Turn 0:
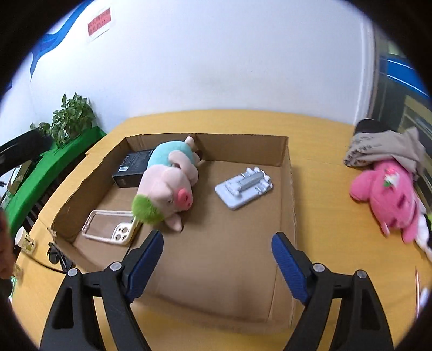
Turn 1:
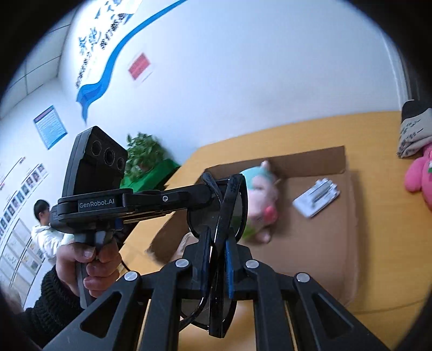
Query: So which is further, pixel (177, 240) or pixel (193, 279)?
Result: pixel (177, 240)
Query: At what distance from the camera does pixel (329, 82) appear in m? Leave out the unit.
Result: 0.508
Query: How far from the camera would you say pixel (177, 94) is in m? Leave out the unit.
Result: 0.908
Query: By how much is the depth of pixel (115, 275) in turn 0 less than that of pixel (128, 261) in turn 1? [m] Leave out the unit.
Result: 0.459
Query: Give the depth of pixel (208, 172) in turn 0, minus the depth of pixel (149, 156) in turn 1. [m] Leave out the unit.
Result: -0.786
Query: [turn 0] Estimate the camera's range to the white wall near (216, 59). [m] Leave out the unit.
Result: 0.583
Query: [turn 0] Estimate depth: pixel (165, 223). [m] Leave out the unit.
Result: 0.298
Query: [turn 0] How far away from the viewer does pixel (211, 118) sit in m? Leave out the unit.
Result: 0.670
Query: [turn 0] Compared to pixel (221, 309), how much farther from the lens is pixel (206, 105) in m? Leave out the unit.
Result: 0.575
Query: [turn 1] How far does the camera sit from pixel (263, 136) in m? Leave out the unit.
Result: 0.770
